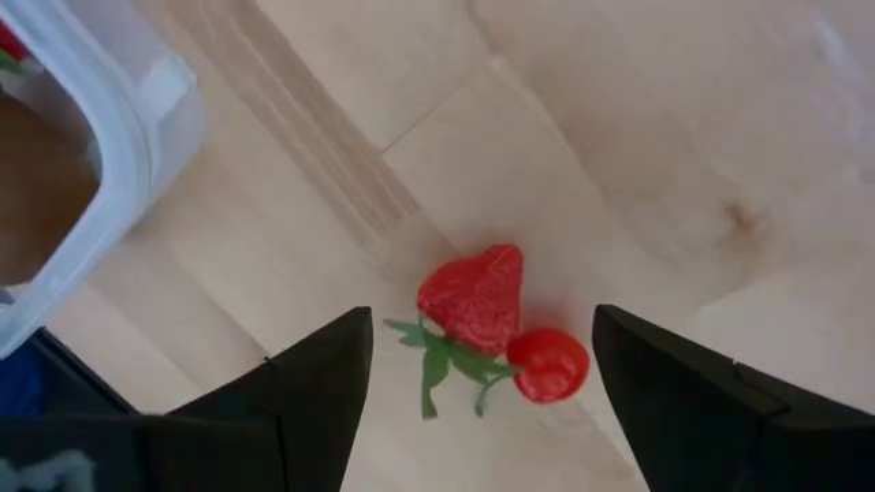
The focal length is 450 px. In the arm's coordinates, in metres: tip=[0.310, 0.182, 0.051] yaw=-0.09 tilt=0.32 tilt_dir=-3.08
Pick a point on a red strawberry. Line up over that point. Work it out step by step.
Red strawberry: at (473, 297)
Spot straight below the gripper: (505, 277)
Gap right in the image ≈ -0.008 m
Gap up in the image ≈ -0.004 m
Image right, in the arm's axes = (cos(yaw), sin(yaw)) = (cos(-0.09), sin(-0.09)) = (0.996, -0.090)
Image up, in the arm's axes = (-sin(yaw), cos(yaw)) = (0.090, 0.996)
Move = gap right × image right + gap up × image up = -0.008 × (0.996, -0.090) + (-0.004) × (0.090, 0.996) = (-0.008, -0.003) m
Target = tip + move = (0.310, 0.182) + (-0.008, -0.003) = (0.302, 0.179) m
Distance to move = √((-0.008)² + (-0.003)²) = 0.009 m
Lined up to begin with (within 0.02 m)? 0.009 < 0.02, so yes
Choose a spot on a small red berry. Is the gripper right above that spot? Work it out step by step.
Small red berry: at (548, 362)
Spot straight below the gripper: (505, 277)
Gap right in the image ≈ 0.016 m
Gap up in the image ≈ -0.030 m
Image right, in the arm's axes = (cos(yaw), sin(yaw)) = (cos(-0.09), sin(-0.09)) = (0.996, -0.090)
Image up, in the arm's axes = (-sin(yaw), cos(yaw)) = (0.090, 0.996)
Move = gap right × image right + gap up × image up = 0.016 × (0.996, -0.090) + (-0.030) × (0.090, 0.996) = (0.013, -0.031) m
Target = tip + move = (0.310, 0.182) + (0.013, -0.031) = (0.323, 0.151) m
Distance to move = √(0.013² + (-0.031)²) = 0.034 m
Lined up (within 0.02 m)? 0.034 ≥ 0.02, so no
